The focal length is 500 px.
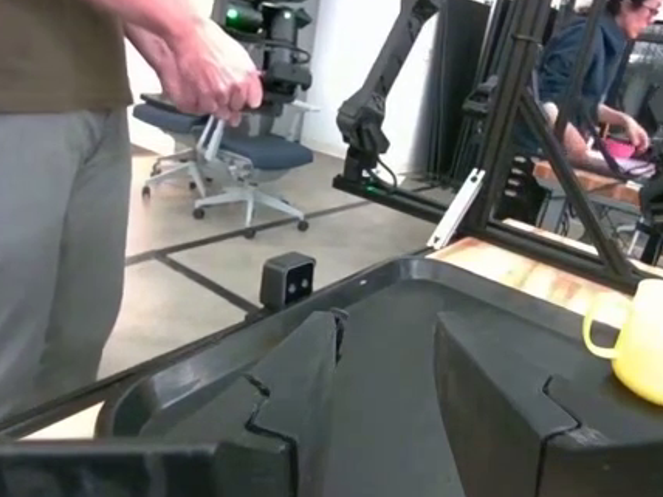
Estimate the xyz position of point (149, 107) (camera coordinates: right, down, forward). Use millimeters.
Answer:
(-1108, -860, 3117)

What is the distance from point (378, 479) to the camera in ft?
1.001

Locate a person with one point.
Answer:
(2, 161)

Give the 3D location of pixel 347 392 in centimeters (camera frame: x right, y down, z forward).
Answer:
(1.2, 10.9, 37.9)

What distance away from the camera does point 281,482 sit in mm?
55

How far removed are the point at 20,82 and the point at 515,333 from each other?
23.15 inches

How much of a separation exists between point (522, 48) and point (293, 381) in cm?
75.4

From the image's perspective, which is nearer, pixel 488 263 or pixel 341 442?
pixel 341 442

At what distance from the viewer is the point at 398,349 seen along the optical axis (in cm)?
44.4

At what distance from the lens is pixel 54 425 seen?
30.2 centimetres

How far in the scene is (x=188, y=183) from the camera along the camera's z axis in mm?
3547

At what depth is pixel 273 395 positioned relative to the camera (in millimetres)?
69

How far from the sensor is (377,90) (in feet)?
2.734

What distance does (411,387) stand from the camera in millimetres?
394

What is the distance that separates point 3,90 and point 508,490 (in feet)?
2.090

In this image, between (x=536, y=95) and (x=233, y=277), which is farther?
(x=233, y=277)

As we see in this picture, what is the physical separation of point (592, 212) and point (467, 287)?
0.843 feet

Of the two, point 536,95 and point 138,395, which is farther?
point 536,95
